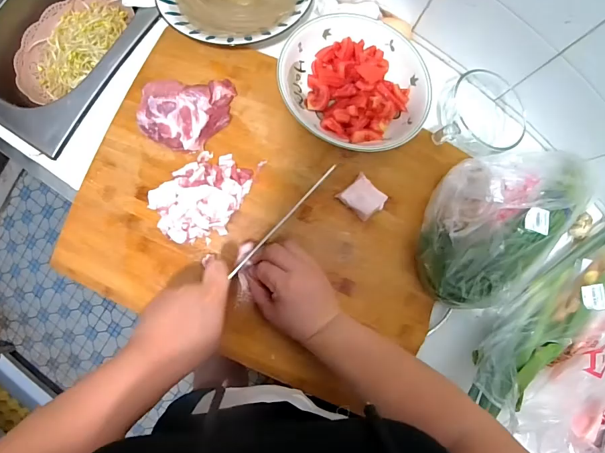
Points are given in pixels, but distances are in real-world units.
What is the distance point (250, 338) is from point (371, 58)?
378mm

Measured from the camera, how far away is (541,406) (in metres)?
0.434

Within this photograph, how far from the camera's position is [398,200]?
50.6cm

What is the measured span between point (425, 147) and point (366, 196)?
10.9 centimetres

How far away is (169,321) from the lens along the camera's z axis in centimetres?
34.0

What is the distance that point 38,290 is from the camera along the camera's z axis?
1.184 m

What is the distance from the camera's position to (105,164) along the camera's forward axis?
471 mm

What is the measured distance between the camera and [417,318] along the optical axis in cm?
49.2

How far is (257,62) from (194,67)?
0.082 metres

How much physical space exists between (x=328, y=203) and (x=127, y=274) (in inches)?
10.07

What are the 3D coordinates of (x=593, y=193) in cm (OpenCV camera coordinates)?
(45.8, -6.9, 53.1)

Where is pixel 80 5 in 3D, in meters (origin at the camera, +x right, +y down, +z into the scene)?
(-0.388, -0.435, 0.616)

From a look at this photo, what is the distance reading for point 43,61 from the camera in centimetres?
62.7

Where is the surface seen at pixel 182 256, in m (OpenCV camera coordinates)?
(-0.140, 0.034, 0.472)

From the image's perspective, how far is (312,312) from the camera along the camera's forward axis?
424mm

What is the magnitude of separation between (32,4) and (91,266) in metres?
0.520

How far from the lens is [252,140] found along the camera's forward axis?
0.493 metres
